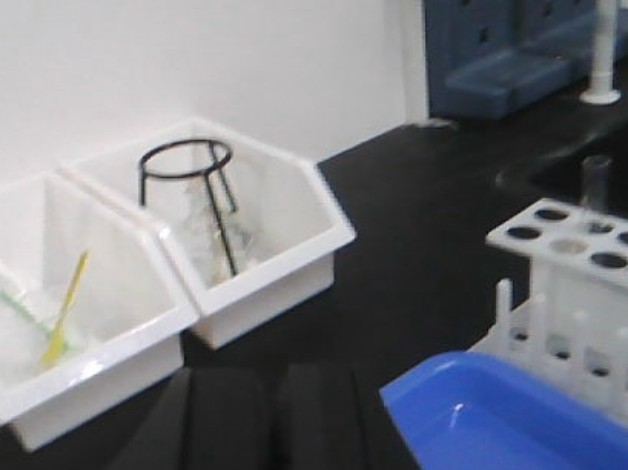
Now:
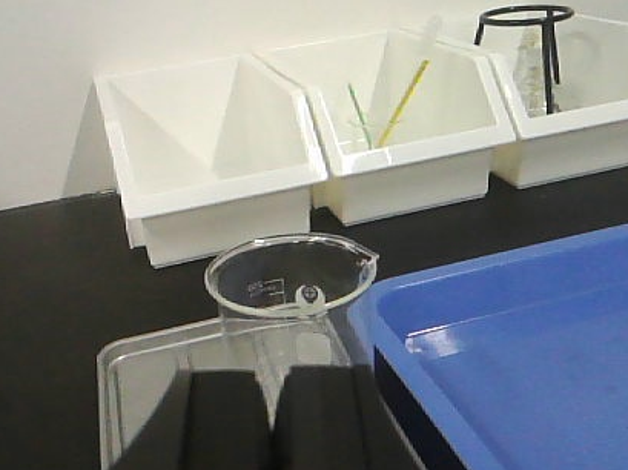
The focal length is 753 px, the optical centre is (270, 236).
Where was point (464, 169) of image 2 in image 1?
[152, 357]
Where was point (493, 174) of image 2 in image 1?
[187, 335]
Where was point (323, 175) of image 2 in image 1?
out of view
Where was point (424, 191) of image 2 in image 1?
[113, 389]
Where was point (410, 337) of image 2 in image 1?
out of view
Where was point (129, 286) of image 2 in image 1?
out of view
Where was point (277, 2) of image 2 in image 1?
out of view
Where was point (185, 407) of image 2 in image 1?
on the gripper
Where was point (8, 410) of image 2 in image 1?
out of view
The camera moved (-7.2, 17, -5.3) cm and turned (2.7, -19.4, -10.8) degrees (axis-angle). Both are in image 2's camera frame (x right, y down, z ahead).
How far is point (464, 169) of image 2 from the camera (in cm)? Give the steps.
Same point in image 1: (152, 357)
Lens distortion: small
With the camera's turn undone = (152, 357) rotated by (-2.7, 19.4, 10.8) degrees = (384, 394)
Parallax in y = 394 − 169 = 225 px
Pixels from centre = 394 − 236 = 158 px
Depth = (focal length × move down − pixels from centre × move ahead) ÷ parallax = (753 × 17 − 158 × (-5.3)) ÷ 225 = (12801 − (-837.4)) ÷ 225 = 13638.4 ÷ 225 = 60.6 cm
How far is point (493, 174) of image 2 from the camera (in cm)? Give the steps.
Same point in image 1: (187, 335)
Lens distortion: small
With the camera's turn undone = (187, 335) rotated by (-2.7, 19.4, 10.8) degrees = (423, 380)
Parallax in y = 380 − 174 = 206 px
Pixels from centre = 380 − 236 = 144 px
Depth = (focal length × move down − pixels from centre × move ahead) ÷ parallax = (753 × 17 − 144 × (-5.3)) ÷ 206 = (12801 − (-763.2)) ÷ 206 = 13564.2 ÷ 206 = 65.8 cm
